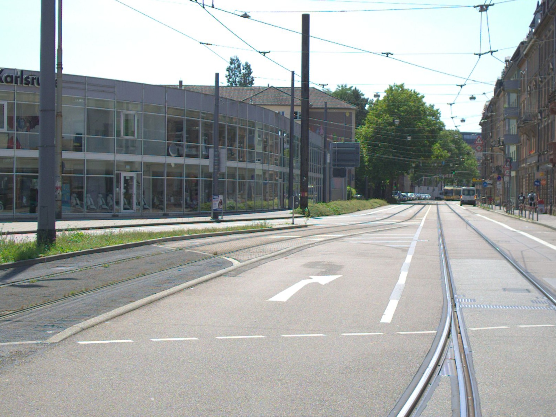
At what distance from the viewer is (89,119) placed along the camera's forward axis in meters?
60.7

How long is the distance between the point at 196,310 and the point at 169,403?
6402 millimetres

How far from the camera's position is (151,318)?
13803mm

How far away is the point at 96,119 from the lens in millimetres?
60727

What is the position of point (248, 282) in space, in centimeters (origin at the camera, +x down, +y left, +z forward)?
(120, 48, 1956)

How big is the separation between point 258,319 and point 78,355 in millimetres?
3846

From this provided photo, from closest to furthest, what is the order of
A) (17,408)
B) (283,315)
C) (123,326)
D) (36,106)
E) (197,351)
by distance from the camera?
(17,408) < (197,351) < (123,326) < (283,315) < (36,106)

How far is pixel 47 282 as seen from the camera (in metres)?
19.0

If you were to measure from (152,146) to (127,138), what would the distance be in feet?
6.93

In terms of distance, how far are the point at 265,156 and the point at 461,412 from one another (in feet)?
233

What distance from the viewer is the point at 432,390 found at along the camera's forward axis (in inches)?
369

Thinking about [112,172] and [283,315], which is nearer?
[283,315]

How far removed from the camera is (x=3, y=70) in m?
56.4

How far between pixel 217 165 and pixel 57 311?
5623 centimetres

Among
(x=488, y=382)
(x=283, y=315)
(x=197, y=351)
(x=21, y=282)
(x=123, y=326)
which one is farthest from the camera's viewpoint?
(x=21, y=282)

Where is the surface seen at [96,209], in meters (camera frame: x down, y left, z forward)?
(0.06, 9.29, 60.75)

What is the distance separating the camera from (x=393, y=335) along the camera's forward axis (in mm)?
13231

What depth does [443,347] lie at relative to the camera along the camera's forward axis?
12.2 m

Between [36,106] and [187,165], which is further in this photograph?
[187,165]

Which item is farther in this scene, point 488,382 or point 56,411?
point 488,382

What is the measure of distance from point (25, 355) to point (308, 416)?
3286 mm

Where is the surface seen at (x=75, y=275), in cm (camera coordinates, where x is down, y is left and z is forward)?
(115, 351, 2064)

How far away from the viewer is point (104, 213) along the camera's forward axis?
61288 mm
